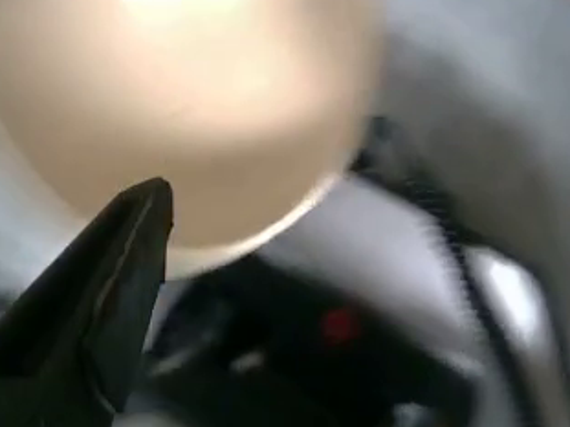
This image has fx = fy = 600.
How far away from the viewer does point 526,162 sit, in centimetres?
It's roughly 66.7 centimetres from the lens.
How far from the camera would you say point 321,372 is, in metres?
It's roughly 0.576 metres from the lens.
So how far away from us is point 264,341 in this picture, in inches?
Roughly 23.7 inches.
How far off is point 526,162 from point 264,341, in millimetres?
Around 356 millimetres.
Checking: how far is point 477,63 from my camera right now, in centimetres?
I'd estimate 68.0 centimetres.
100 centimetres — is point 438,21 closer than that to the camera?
yes
